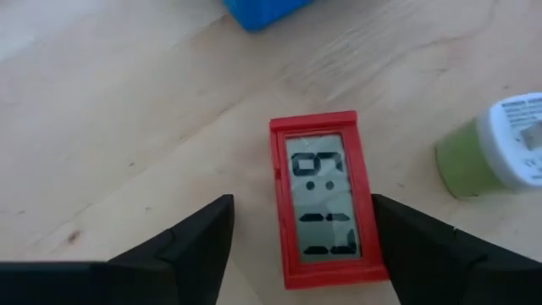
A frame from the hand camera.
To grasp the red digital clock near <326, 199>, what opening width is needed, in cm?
3.1 centimetres
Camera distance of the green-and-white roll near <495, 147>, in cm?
8.4 centimetres
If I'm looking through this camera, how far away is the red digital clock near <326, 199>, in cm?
9.1 centimetres
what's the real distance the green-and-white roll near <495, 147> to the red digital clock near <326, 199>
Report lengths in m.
0.055 metres
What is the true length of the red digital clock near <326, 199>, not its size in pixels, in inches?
2.2 inches
